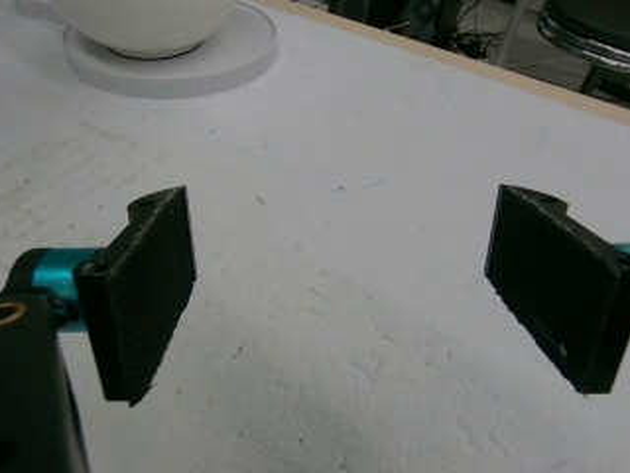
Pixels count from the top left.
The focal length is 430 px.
> Depth to the spot at pixel [134, 150], please.
A. 14.1 centimeters
B. 25.3 centimeters
B.
> Depth to the spot at pixel [288, 198], please.
A. 66.2 centimeters
B. 111.0 centimeters
C. 39.5 centimeters
D. 23.5 centimeters
D.
> Depth to the spot at pixel [223, 389], please.
A. 27.7 centimeters
B. 47.8 centimeters
C. 82.4 centimeters
D. 16.1 centimeters
D.
> Depth to the spot at pixel [274, 66], please.
A. 66.4 centimeters
B. 33.9 centimeters
C. 130.1 centimeters
B.
